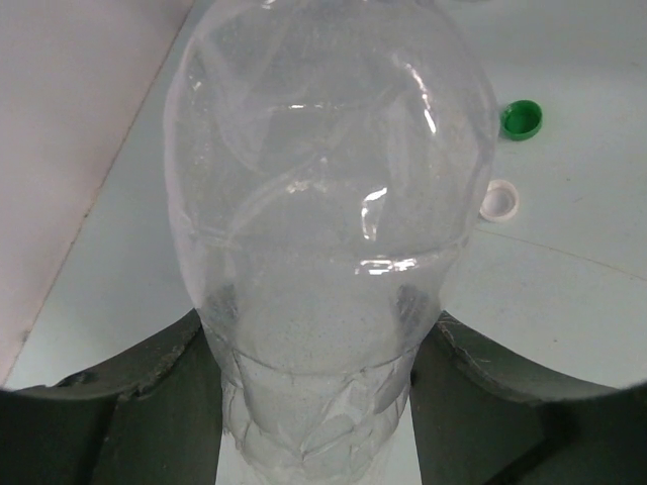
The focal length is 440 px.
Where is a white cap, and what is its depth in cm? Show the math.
Position in the image: (500, 202)
Endpoints: (494, 222), (508, 182)
Size in pixels = sqrt((508 - 494)**2 + (222 - 182)**2) = 42 px
Actual size ~ 3.2 cm
Depth = focal length * actual size / size in pixels = 440 * 3.2 / 42 = 33.5 cm
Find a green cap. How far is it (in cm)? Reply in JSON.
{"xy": [521, 118], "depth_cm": 34.1}
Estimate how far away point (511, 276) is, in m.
0.317
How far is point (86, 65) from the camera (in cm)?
53.3
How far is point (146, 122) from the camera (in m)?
0.569
